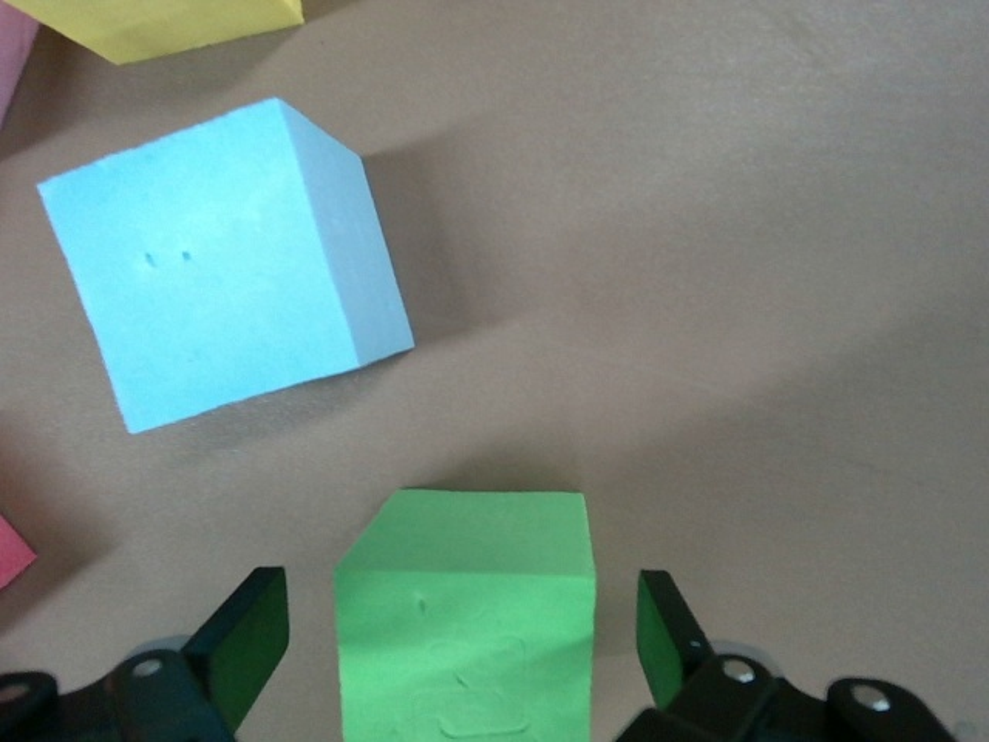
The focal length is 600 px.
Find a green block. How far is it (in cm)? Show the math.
Pixel: (465, 588)
Opposite edges: (337, 616), (592, 616)
Apparent span = 592 - 337 = 255 px
Real span: about 5.9 cm
Distance = focal length * real span / apparent span = 600 * 5.9 / 255 = 13.9 cm
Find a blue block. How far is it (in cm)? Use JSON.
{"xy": [224, 248], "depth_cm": 13.1}
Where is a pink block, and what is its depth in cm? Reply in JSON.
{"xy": [16, 552], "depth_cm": 20.5}
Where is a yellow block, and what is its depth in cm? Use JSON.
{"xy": [125, 31], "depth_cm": 17.0}
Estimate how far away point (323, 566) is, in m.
0.20
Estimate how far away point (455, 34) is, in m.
0.18
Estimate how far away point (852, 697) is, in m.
0.10
